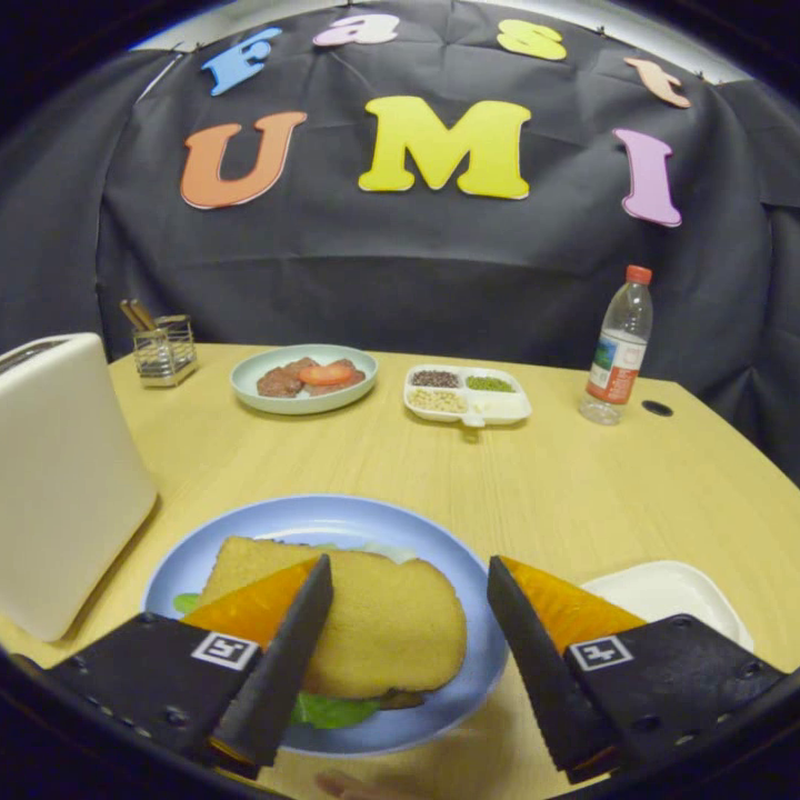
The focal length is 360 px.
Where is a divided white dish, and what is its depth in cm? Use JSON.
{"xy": [505, 410], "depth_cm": 42.6}
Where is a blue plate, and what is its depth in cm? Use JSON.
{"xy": [327, 522], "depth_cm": 22.5}
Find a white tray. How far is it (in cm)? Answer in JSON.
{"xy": [672, 588], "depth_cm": 17.1}
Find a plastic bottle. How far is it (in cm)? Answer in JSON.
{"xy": [619, 343], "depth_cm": 38.6}
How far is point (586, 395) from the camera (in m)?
0.453
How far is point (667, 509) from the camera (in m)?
0.268
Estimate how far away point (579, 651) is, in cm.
6.2
